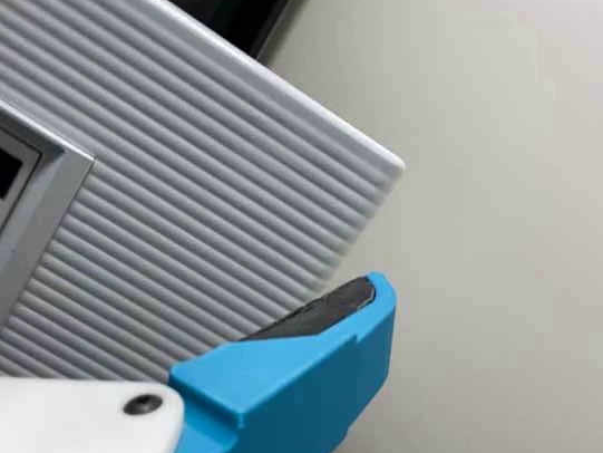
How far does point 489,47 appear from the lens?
1.858ft

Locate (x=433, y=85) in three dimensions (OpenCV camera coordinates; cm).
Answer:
(15.6, -16.7, 59.1)

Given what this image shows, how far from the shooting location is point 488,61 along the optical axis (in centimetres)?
56.6

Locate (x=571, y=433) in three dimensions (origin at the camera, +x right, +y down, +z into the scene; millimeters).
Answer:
(282, 216, 519)

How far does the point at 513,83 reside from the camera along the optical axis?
553 mm

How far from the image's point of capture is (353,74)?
2.090 feet

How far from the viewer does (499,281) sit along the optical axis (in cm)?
54.9

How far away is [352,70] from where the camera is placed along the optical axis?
638mm

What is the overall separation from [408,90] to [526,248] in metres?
0.23

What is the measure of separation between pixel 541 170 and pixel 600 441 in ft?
0.94

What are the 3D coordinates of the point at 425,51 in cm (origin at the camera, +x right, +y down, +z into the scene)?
(14.8, -20.9, 59.8)

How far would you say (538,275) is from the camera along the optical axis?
534 millimetres

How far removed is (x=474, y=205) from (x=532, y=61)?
0.17 meters

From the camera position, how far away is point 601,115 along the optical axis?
0.52 meters

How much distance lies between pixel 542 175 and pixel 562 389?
0.23m

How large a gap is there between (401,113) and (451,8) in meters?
0.13

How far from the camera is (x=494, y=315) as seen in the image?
0.55 metres

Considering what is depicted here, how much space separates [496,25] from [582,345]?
0.36m
